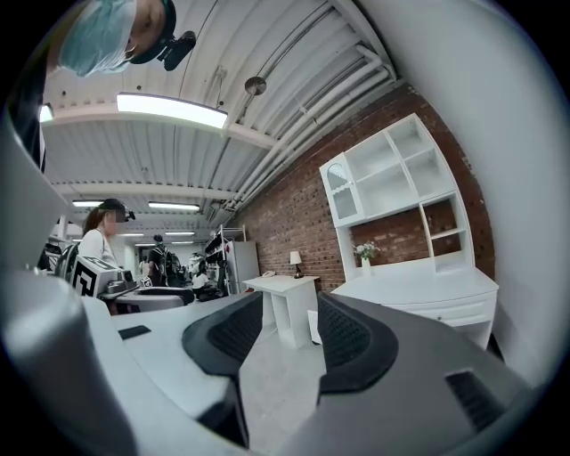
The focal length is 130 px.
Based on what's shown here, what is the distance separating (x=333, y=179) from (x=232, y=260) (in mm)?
2425

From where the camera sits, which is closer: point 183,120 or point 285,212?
point 183,120

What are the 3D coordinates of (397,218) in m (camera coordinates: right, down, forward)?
(1.022, -0.070, 1.024)

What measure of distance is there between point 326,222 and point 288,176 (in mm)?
1082

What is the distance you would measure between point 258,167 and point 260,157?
0.461 metres

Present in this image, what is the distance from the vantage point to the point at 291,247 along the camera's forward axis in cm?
213.7

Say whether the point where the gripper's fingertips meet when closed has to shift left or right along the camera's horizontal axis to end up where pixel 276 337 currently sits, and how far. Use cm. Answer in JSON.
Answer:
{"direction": "left", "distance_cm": 12.2}

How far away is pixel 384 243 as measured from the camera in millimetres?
1117

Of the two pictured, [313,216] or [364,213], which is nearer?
[364,213]

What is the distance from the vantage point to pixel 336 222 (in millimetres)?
1195

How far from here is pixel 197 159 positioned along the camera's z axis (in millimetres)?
2046

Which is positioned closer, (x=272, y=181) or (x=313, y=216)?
(x=313, y=216)

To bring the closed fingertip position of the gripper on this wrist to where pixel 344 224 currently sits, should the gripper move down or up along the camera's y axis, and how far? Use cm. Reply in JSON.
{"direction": "up", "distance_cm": 6.5}

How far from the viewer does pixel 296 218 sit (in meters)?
2.062

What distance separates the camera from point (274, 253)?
2489mm

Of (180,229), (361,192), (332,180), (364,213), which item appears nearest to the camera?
(364,213)

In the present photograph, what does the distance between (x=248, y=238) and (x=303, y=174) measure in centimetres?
221.3

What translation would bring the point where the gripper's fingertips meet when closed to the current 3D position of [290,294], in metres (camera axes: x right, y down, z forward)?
(0.057, 0.687, 1.259)

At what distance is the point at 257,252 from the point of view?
298.6 centimetres

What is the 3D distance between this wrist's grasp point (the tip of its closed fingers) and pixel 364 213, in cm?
109.8

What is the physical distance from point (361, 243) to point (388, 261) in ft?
1.081

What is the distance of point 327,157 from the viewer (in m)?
1.615

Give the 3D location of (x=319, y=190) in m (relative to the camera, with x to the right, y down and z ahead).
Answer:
(0.441, -0.482, 1.725)

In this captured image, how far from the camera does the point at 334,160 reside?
1187 millimetres

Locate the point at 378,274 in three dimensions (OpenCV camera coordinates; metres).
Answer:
(0.858, 0.449, 1.058)

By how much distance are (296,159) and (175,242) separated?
18.588 ft

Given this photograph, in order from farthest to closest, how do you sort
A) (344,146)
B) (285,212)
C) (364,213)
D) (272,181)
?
1. (272,181)
2. (285,212)
3. (344,146)
4. (364,213)
